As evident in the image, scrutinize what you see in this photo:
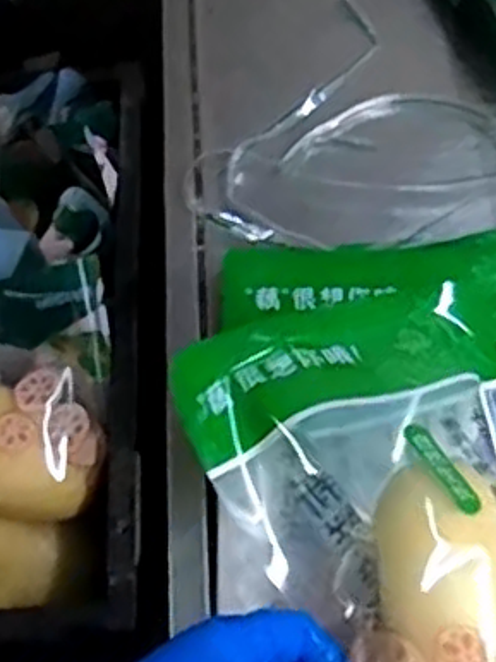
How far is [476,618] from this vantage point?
0.40 m

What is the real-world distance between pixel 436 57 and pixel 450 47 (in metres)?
0.02

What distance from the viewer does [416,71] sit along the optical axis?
670 mm

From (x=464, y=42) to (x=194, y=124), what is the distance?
8.34 inches

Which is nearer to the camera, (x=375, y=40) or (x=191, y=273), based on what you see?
(x=191, y=273)

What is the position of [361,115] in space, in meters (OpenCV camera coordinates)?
(0.080, -0.151, 0.656)

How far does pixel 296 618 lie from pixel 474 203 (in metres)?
0.30

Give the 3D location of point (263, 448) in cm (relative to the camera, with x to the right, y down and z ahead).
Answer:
(0.8, 5.6, 47.3)

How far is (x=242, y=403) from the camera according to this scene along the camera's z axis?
48.1 cm

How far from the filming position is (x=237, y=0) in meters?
0.72

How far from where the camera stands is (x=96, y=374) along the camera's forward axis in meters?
0.58

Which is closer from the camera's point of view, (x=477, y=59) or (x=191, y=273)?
(x=191, y=273)

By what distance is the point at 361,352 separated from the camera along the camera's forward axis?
0.50 meters

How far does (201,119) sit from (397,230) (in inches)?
6.44

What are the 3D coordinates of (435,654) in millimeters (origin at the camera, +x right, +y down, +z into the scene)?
(74, 127, 396)

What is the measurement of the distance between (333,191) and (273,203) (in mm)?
41

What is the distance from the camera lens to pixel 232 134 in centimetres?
65.5

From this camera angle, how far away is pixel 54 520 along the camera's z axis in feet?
1.96

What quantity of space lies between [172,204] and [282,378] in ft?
0.63

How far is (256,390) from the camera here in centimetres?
48.3
